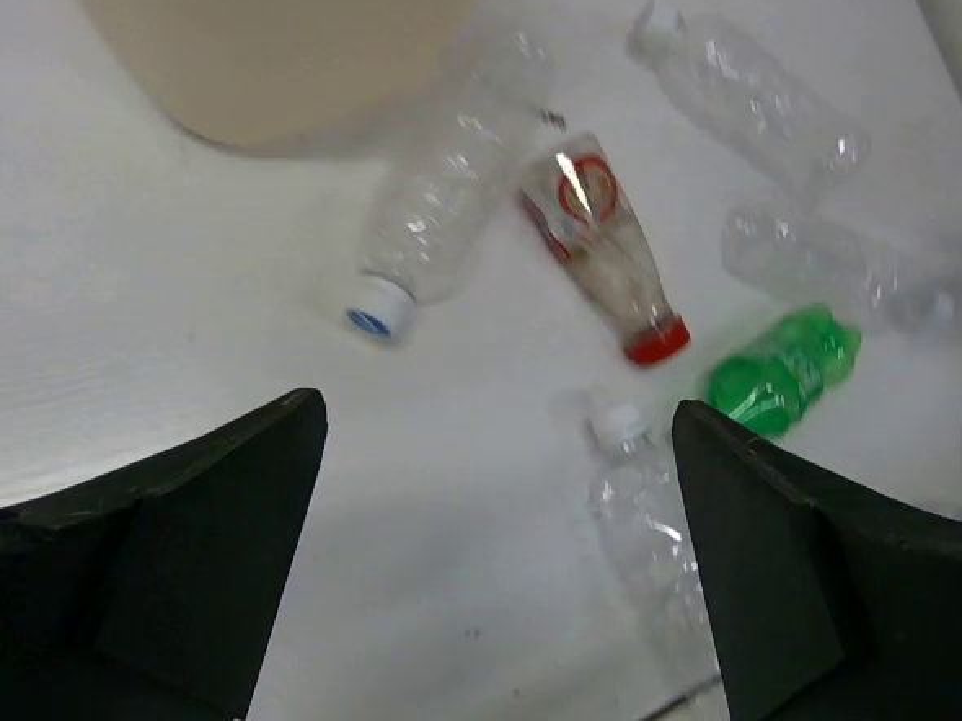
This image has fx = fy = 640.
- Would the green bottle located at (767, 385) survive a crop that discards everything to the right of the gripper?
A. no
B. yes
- A
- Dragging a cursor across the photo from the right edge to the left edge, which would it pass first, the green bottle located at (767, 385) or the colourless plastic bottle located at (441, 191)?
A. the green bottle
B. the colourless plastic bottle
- A
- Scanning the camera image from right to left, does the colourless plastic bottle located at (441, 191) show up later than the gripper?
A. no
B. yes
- B
